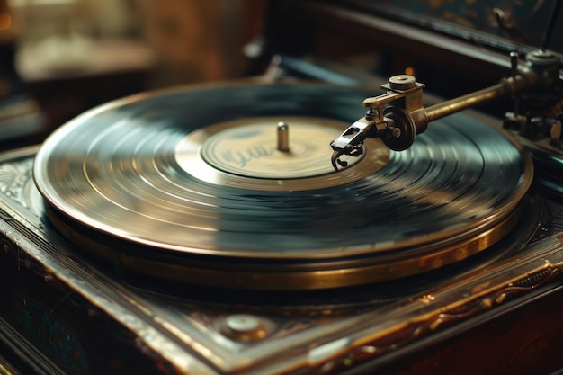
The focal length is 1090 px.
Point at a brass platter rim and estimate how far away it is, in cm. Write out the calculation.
Location: (322, 254)
Edge pixels: (49, 203), (505, 232)
Size in the image = sqrt((505 - 49)^2 + (232 - 203)^2) = 457 px
Real size: about 27.0 cm
Distance = focal length * real size / size in the image = 1090 * 27.0 / 457 = 64.4 cm
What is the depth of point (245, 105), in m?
0.849
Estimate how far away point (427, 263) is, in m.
0.617
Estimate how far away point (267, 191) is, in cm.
67.9
